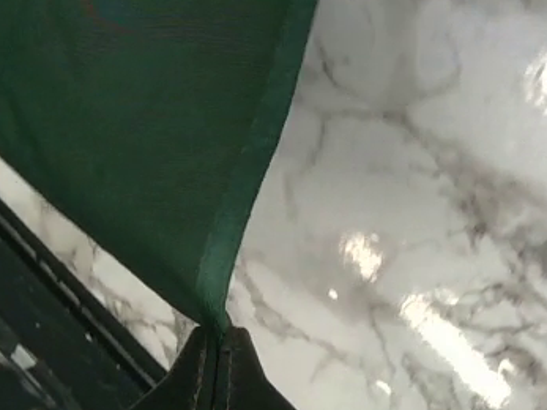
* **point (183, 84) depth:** 28.0 cm
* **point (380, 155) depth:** 30.9 cm
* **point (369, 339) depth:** 32.8 cm
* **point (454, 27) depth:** 29.0 cm
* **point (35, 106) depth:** 30.9 cm
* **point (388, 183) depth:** 31.1 cm
